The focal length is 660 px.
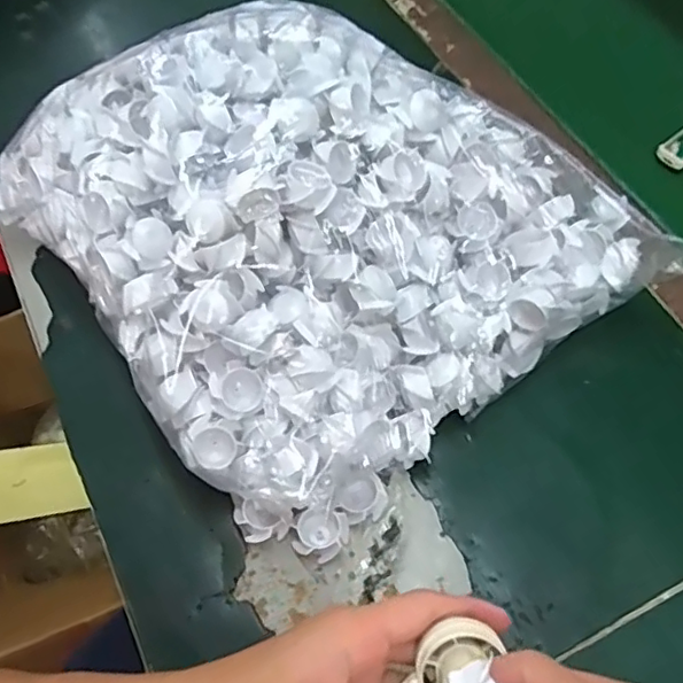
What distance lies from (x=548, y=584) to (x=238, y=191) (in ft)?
0.904

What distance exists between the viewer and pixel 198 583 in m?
0.376

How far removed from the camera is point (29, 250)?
1.635ft

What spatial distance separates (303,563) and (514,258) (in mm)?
217

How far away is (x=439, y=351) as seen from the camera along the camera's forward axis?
394 millimetres

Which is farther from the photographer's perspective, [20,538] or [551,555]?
[20,538]

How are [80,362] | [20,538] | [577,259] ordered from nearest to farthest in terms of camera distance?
[577,259] → [80,362] → [20,538]

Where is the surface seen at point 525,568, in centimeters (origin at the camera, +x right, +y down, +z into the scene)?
(10.4, 12.9, 36.8)

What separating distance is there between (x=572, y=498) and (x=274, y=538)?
176 mm

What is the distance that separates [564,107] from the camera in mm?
1046

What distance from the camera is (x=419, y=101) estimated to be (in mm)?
387

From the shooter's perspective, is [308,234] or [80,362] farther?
[80,362]

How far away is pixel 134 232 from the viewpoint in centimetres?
37.3

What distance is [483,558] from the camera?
0.374 metres

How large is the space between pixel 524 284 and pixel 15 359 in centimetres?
80.9

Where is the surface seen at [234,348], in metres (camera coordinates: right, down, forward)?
(-0.060, 0.004, 0.370)

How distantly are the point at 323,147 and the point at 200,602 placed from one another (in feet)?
0.894

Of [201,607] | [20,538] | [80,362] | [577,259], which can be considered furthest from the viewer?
[20,538]

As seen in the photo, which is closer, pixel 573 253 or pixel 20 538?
pixel 573 253

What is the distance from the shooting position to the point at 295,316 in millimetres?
377

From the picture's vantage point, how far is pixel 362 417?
0.373 m

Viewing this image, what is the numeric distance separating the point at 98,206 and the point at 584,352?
33.1 centimetres

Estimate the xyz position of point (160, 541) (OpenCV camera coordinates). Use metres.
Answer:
(-0.110, 0.122, 0.395)
